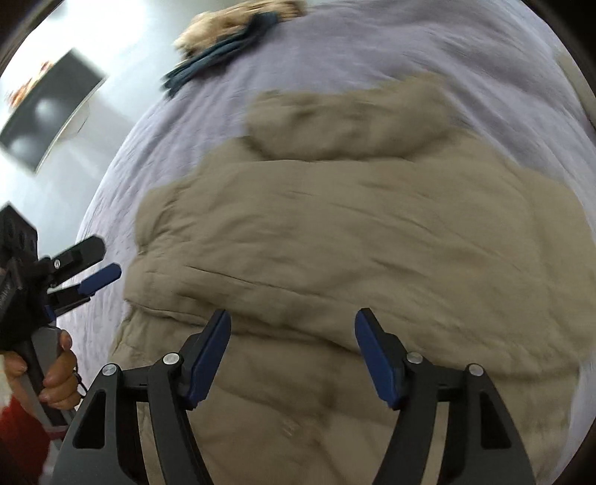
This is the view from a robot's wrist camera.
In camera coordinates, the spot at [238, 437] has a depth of 0.133 metres.
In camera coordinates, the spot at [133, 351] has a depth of 0.215 metres.
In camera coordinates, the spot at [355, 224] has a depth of 0.156 metres.
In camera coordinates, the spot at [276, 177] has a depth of 0.212 metres.
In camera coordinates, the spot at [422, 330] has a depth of 0.117 metres.
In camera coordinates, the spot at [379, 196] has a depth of 0.159 metres.
